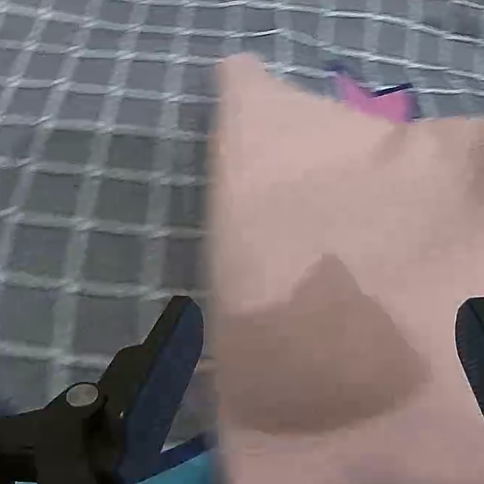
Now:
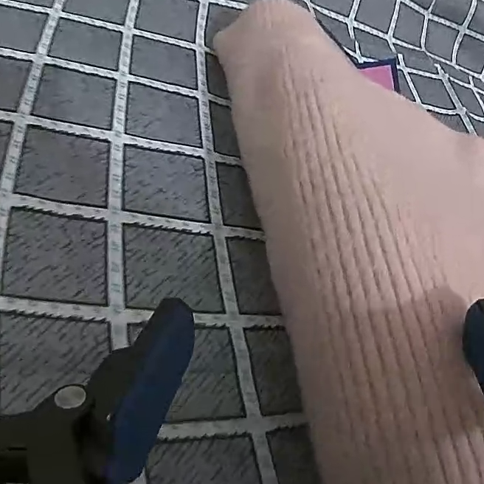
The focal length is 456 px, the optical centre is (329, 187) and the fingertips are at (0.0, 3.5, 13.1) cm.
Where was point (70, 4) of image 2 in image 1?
[130, 82]
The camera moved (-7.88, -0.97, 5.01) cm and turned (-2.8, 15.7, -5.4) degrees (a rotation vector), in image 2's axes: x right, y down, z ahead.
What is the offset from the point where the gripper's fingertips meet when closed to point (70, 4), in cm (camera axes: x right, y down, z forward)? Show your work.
In image 1: (130, 82)
Lens distortion: too large to triangulate
Depth ~ 19.8 cm
Right of the camera ~ -13.7 cm
Down from the camera ~ -9.7 cm
Offset = (right, down, depth) - fingertips = (-13.7, -9.7, 19.8) - (0.0, 3.5, 13.1) = (-13.7, -13.2, 6.7) cm
Between the fingers? no
